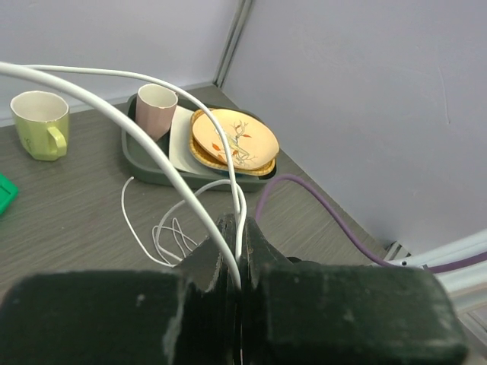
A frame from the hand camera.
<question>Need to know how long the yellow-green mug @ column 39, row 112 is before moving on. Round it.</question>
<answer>12 cm</answer>
